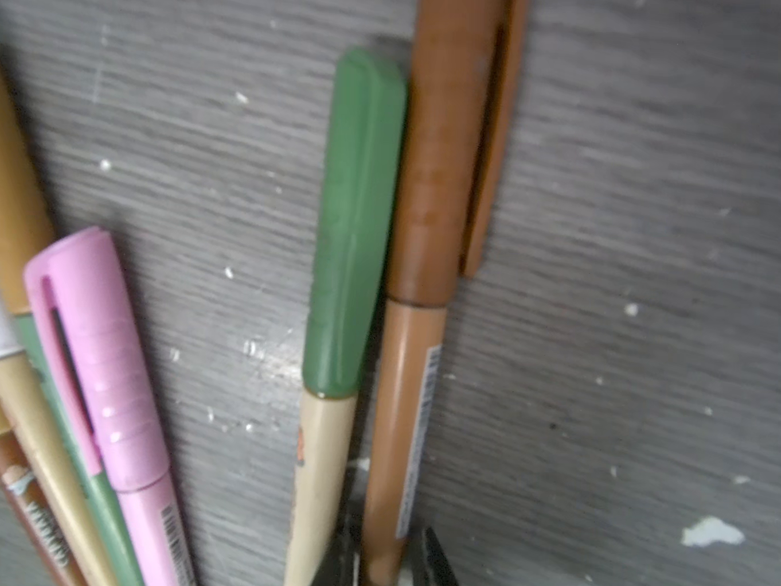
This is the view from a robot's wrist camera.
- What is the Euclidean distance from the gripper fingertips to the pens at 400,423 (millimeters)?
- about 38 millimeters
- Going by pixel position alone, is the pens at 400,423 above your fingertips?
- yes
